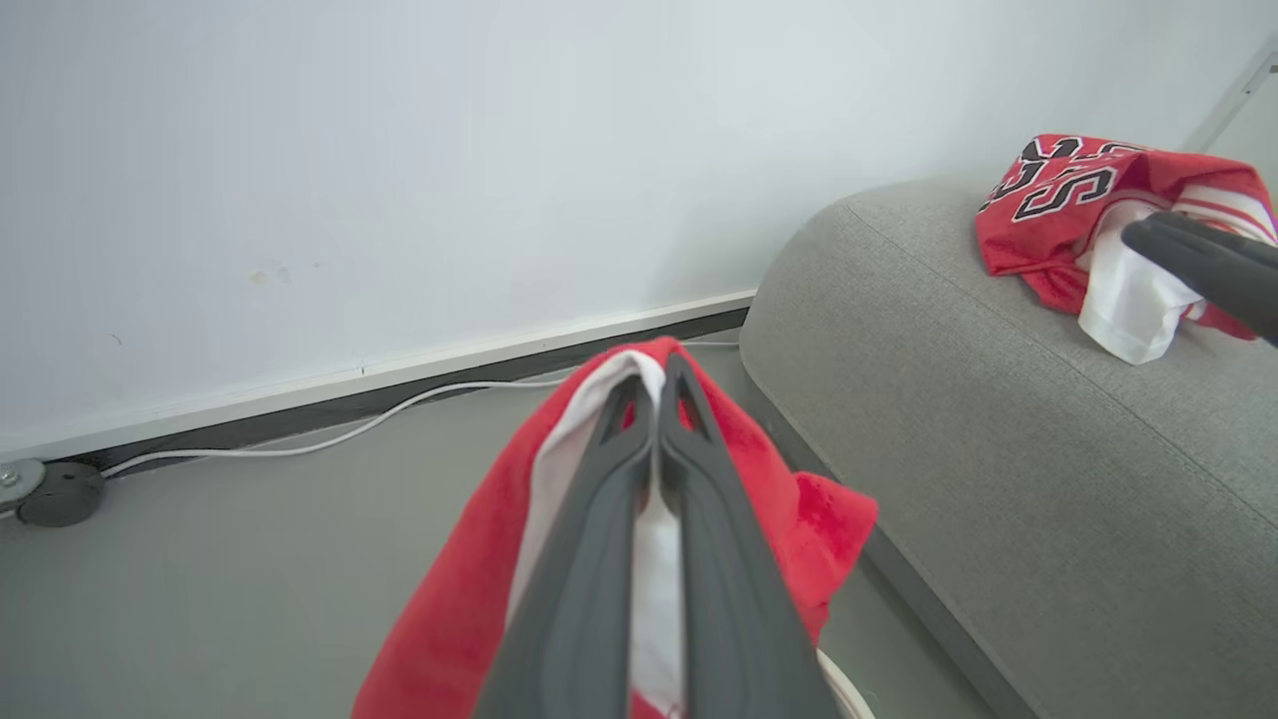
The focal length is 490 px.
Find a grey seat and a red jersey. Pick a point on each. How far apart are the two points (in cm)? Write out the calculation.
Grey seat: pixel (999, 418), depth ≈ 32.4 cm
Red jersey: pixel (1073, 194), depth ≈ 29.6 cm
Gap in the image plane ≈ 14.9 cm
Depth gap = 32.4 - 29.6 = 2.8 cm
Total distance = √(gap in the image plane² + depth gap²) = √(14.9² + 2.8²) = 15.2 cm
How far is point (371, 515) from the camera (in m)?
0.442
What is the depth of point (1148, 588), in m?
0.263
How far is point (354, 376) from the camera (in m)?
0.477
